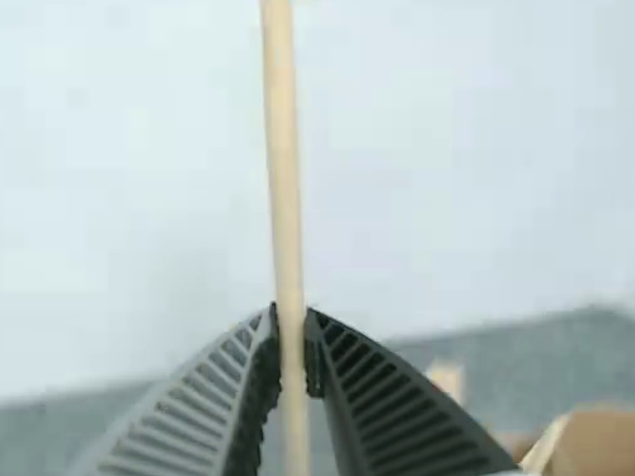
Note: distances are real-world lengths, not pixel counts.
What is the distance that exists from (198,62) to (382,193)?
0.205m

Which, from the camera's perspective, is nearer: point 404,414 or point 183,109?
point 404,414

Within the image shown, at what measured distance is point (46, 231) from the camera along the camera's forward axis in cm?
42.2

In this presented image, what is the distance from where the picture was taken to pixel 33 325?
45.2cm

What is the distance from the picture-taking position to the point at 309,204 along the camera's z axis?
50.0 centimetres

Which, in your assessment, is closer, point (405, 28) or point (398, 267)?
point (405, 28)

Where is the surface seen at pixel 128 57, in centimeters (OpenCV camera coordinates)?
(-12.6, -12.1, 38.5)

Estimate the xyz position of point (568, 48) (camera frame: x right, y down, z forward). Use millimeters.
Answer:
(233, -176, 527)

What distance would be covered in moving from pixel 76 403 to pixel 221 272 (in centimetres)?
15.8

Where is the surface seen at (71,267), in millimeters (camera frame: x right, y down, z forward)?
(-187, 22, 442)

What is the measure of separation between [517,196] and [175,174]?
0.356 meters

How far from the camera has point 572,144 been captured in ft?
1.944

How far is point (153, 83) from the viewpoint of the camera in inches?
15.74

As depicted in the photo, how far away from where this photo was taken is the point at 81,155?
406 mm

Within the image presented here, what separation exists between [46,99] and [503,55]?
1.214ft

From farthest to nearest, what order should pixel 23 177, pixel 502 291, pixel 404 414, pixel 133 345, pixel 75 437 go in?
1. pixel 502 291
2. pixel 133 345
3. pixel 75 437
4. pixel 23 177
5. pixel 404 414

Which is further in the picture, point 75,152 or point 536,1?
point 536,1

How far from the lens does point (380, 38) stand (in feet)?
1.468

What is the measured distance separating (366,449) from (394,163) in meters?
0.442

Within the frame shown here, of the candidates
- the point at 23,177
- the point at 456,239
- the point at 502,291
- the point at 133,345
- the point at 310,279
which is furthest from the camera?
the point at 502,291

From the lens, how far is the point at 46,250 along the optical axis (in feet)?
1.405

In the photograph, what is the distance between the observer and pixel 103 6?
0.365 m

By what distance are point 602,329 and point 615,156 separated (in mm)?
220
